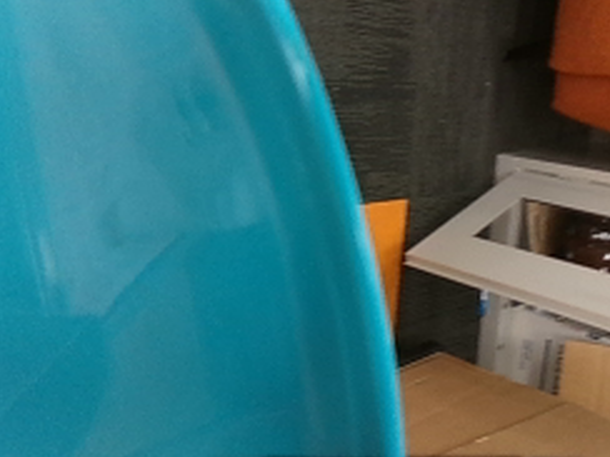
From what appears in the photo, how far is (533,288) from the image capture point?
4.765 feet

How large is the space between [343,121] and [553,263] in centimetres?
50.8

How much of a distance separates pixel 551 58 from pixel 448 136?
0.28 meters

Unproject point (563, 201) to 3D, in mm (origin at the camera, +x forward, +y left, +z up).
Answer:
(1765, -602, 64)

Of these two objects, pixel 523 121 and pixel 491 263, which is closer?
pixel 491 263

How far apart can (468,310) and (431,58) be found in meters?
0.68

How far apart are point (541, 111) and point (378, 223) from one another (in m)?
0.64

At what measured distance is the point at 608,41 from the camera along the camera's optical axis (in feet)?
5.09

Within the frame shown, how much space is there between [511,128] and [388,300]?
0.56m

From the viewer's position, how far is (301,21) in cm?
139.4

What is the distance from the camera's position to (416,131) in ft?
5.50

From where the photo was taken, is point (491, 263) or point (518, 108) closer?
point (491, 263)

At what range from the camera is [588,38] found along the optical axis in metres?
1.58

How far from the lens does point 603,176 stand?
5.799ft

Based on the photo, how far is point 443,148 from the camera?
5.757ft

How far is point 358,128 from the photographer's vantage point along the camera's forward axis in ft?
5.11

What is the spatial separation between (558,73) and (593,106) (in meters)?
0.12

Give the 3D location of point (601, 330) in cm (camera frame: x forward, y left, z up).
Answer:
(184.1, -71.4, -24.7)

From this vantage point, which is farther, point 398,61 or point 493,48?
point 493,48

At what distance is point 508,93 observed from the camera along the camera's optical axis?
187.1 cm

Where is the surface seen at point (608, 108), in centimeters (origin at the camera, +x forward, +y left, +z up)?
(161.0, -64.6, 25.6)
